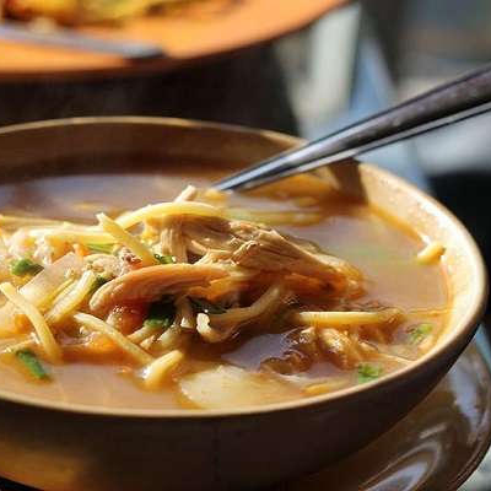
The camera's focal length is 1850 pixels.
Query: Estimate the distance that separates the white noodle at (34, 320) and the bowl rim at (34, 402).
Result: 4.8 centimeters
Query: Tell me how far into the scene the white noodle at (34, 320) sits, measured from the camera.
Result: 42.4 centimeters
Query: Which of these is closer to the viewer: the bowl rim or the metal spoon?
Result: the bowl rim
